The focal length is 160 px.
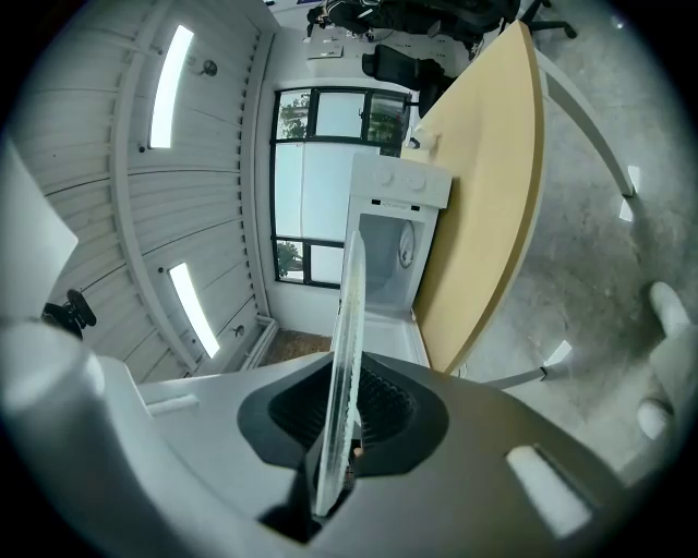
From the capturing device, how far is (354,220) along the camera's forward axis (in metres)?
0.398

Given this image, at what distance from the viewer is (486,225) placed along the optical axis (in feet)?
0.734

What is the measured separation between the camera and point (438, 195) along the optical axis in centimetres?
33.0

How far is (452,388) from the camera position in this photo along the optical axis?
60mm

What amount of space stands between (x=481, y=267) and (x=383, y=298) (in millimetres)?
372

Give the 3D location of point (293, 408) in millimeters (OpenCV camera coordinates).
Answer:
(-26, 62, 63)

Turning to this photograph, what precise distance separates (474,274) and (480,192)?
0.151 meters

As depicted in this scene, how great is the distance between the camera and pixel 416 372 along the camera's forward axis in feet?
0.250

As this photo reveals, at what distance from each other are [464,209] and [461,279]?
5.80 inches

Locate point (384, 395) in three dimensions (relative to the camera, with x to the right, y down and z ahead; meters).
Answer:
(0.018, 0.061, 0.073)

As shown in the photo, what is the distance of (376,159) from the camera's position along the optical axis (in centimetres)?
31.3

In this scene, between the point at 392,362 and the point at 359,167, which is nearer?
the point at 392,362

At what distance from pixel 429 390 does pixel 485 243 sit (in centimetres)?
27.7

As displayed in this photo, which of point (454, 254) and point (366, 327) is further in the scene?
point (366, 327)

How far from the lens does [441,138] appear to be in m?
0.362

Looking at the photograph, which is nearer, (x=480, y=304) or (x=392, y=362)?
(x=392, y=362)

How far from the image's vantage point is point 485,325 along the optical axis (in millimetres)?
226
